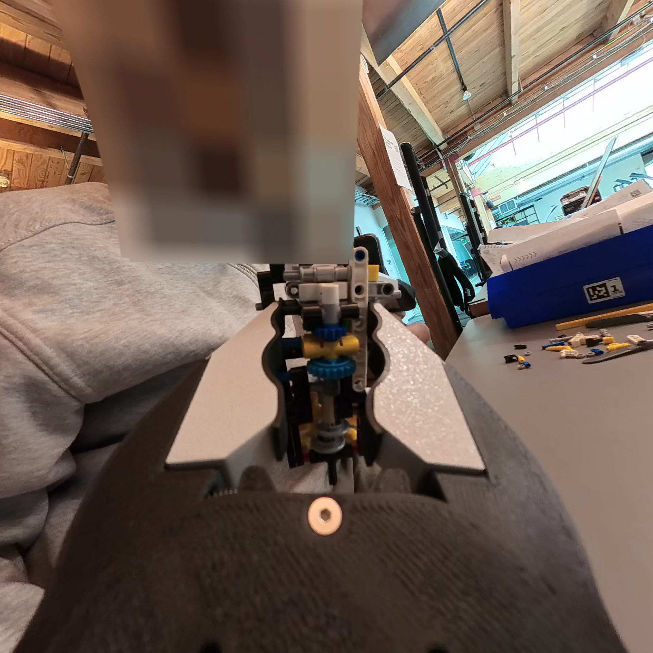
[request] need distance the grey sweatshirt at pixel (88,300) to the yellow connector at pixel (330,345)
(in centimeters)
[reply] 18.7
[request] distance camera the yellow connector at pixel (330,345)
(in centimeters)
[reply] 12.2
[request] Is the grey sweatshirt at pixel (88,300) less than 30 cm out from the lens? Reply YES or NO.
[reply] YES
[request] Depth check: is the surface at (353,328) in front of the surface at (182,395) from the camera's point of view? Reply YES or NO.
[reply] NO
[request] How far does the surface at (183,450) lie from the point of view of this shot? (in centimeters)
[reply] 6.5
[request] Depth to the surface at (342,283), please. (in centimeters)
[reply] 12.7
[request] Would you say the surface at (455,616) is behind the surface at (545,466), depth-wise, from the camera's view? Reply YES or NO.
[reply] NO
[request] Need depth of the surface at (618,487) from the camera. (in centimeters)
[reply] 15.2
